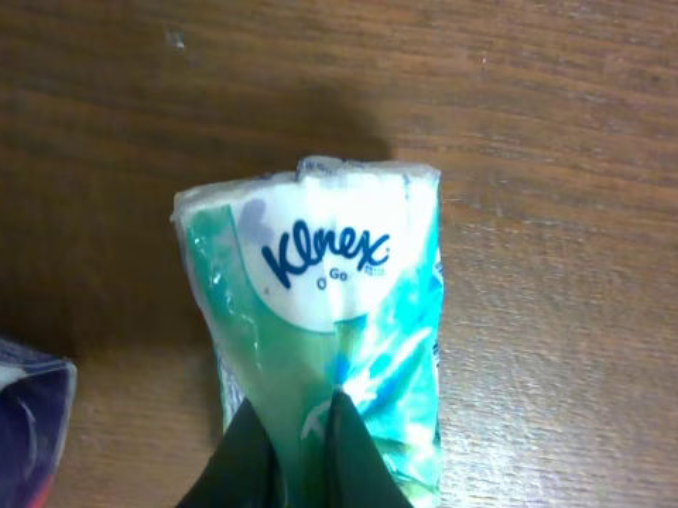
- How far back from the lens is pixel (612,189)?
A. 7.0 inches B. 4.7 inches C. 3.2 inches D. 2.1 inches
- B. 4.7 inches
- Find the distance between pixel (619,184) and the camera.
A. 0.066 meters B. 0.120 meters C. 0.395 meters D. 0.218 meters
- B. 0.120 meters
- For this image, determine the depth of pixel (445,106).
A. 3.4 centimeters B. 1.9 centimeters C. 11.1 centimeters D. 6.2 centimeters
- C. 11.1 centimeters
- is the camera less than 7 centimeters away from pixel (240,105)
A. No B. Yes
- A. No
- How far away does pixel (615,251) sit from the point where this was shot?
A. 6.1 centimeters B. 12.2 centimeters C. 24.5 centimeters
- B. 12.2 centimeters
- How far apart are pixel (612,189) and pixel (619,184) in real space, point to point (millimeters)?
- 2 millimeters
